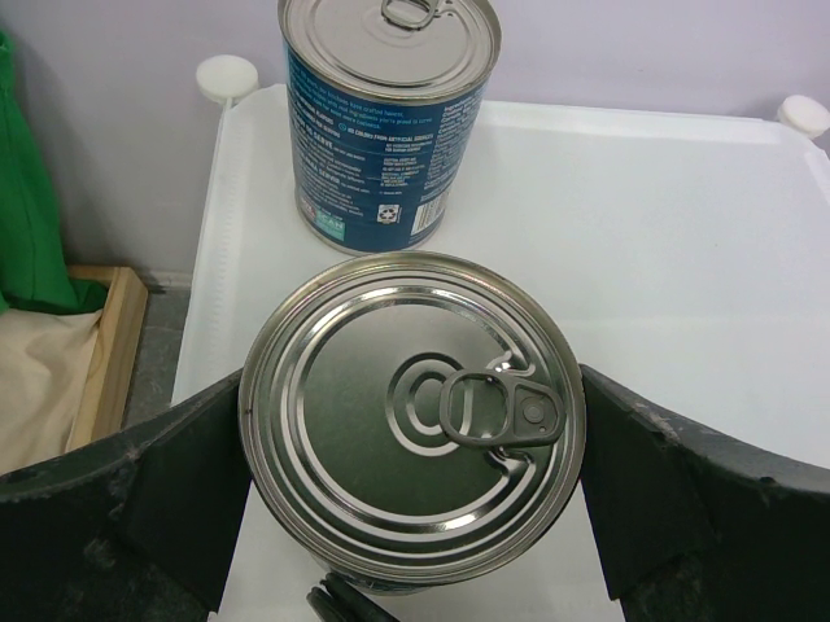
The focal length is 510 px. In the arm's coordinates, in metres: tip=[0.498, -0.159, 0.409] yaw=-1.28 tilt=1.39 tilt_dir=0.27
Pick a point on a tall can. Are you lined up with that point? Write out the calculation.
Tall can: at (387, 74)
Going straight down, the gripper lands at: (414, 375)
Error right in the image ≈ -0.013 m
Error up in the image ≈ 0.110 m
Image right, in the arm's axes = (cos(yaw), sin(yaw)) = (cos(-1.28), sin(-1.28)) = (0.287, -0.958)
Image up, in the arm's axes = (-sin(yaw), cos(yaw)) = (0.958, 0.287)
Move = error right · image right + error up · image up = -0.013 · (0.287, -0.958) + 0.110 · (0.958, 0.287) = (0.102, 0.044) m
Goal = tip + move = (0.498, -0.159) + (0.102, 0.044) = (0.600, -0.115) m
Distance to move = √(0.102² + 0.044²) = 0.111 m
Lined up (within 0.02 m)? 0.111 ≥ 0.02, so no
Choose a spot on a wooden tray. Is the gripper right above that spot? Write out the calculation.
Wooden tray: at (99, 417)
Going straight down, the gripper lands at: (414, 375)
Error right in the image ≈ -0.247 m
Error up in the image ≈ 0.085 m (measured parallel to the ground, though from here the point appears below the landing spot)
Image right, in the arm's axes = (cos(yaw), sin(yaw)) = (cos(-1.28), sin(-1.28)) = (0.287, -0.958)
Image up, in the arm's axes = (-sin(yaw), cos(yaw)) = (0.958, 0.287)
Move = error right · image right + error up · image up = -0.247 · (0.287, -0.958) + 0.085 · (0.958, 0.287) = (0.011, 0.261) m
Goal = tip + move = (0.498, -0.159) + (0.011, 0.261) = (0.509, 0.102) m
Distance to move = √(0.011² + 0.261²) = 0.261 m
Lined up (within 0.02 m)? 0.261 ≥ 0.02, so no
